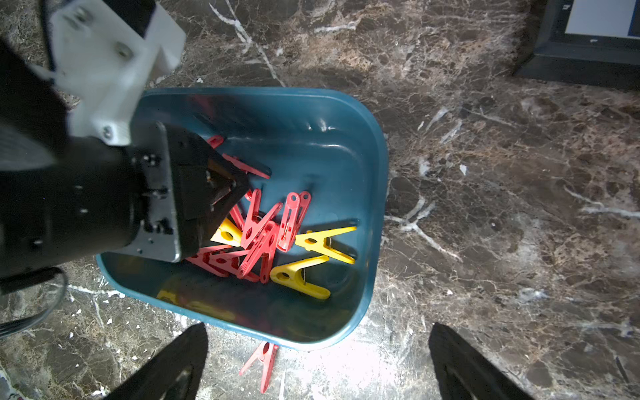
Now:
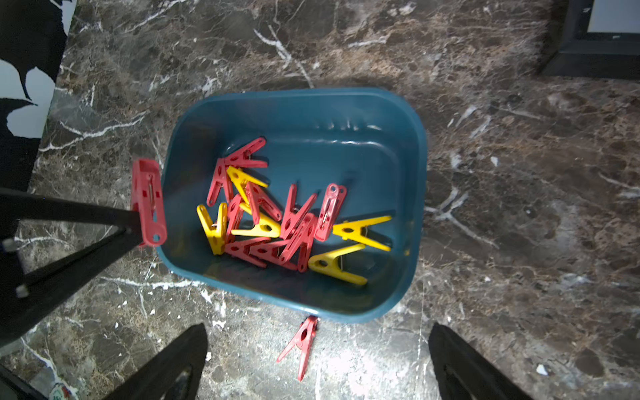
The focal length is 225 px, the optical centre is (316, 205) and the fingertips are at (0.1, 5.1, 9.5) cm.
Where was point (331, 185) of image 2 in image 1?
[291, 193]
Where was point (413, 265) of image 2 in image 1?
[372, 277]
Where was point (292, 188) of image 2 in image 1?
[255, 194]
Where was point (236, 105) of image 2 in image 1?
[189, 99]
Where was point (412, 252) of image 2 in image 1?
[371, 263]
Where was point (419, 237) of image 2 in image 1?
[379, 248]
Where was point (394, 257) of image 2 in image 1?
[357, 270]
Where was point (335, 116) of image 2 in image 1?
[297, 117]
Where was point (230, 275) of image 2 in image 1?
[188, 288]
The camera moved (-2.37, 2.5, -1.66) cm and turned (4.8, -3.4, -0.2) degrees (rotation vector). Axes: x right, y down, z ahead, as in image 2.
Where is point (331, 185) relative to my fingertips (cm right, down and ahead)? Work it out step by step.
In image 1: (291, 193)
Lens distortion: small
Corrected for the turn = (291, 193) rotated by (-4.8, 3.4, 0.2) degrees = (304, 212)
Disparity in x = 304 - 331 = -27 px
Pixels from centre = 304 - 316 = -12 px
Depth = (focal length × move right - pixels from centre × move ahead) / disparity = (225 × (-2.37) - (-12) × (-1.66)) / (-27) = (-533.25 - 19.92) / (-27) = -553.17 / (-27) = 20.5 cm
Right of the camera = (x - centre x) × depth / focal length = (331 - 316) × 20.5 / 225 = 1.4 cm
Down from the camera = (y - centre y) × depth / focal length = (185 - 205) × 20.5 / 225 = -1.8 cm
Offset = (right, down, depth) - fingertips = (1.4, -1.8, 20.5) - (0.1, 5.1, 9.5) = (1.3, -6.9, 11.0) cm
Would closing now pinch that exact spot? no
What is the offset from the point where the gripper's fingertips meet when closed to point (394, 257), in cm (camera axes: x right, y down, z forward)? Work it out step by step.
In image 1: (357, 270)
Lens distortion: small
Corrected for the turn = (357, 270) rotated by (-4.8, 3.4, 0.2) degrees = (372, 292)
Disparity in y = 292 - 257 = 35 px
Pixels from centre = 292 - 205 = 87 px
Depth = (focal length × move down - pixels from centre × move ahead) / disparity = (225 × 2.5 - 87 × (-1.66)) / 35 = (562.5 - (-144.42)) / 35 = 706.92 / 35 = 20.2 cm
Right of the camera ≈ 7.0 cm
Down from the camera ≈ 4.4 cm
Offset = (right, down, depth) - fingertips = (7.0, 4.4, 20.2) - (0.1, 5.1, 9.5) = (6.9, -0.7, 10.7) cm
Would closing now pinch that exact spot? no
